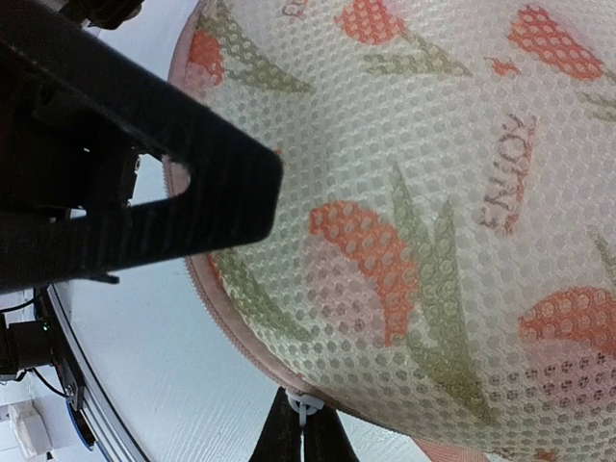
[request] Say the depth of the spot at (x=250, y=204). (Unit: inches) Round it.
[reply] 2 in
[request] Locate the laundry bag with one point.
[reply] (x=433, y=192)
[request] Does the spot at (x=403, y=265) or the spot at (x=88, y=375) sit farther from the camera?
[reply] the spot at (x=88, y=375)
